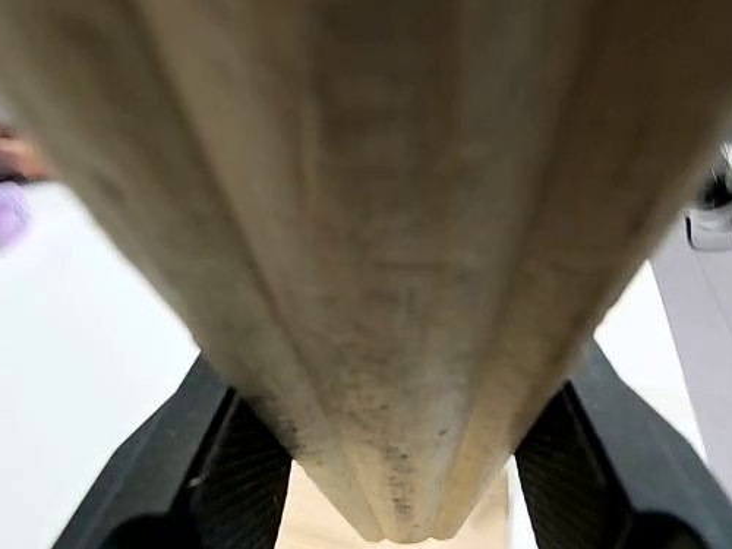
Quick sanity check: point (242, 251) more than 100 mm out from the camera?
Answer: no
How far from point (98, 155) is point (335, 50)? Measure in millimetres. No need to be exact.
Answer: 24
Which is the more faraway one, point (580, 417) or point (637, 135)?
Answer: point (580, 417)
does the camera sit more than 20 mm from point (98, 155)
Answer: yes
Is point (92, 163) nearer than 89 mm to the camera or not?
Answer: yes
